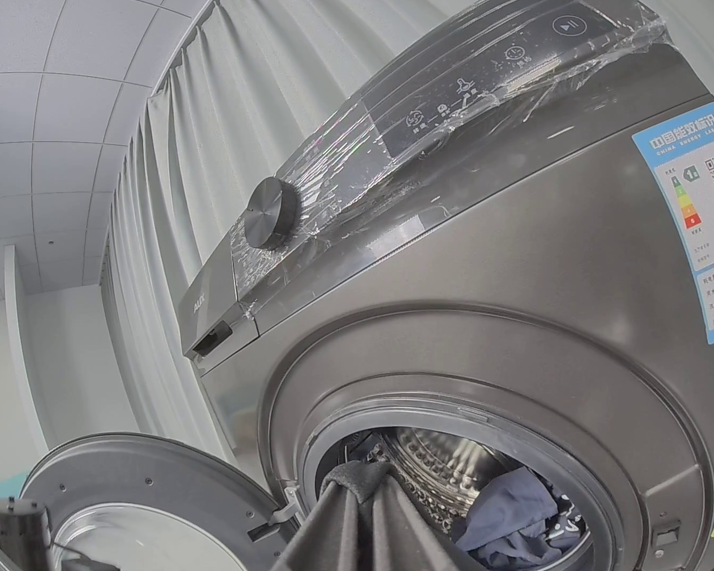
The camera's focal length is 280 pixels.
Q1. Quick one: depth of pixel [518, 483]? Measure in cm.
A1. 32.4

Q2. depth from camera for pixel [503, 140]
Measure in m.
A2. 0.126

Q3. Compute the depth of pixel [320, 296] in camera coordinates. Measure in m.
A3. 0.206

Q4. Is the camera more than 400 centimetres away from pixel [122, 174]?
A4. no

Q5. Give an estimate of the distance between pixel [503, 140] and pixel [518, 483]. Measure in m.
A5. 0.461

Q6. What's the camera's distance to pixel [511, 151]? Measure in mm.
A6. 125

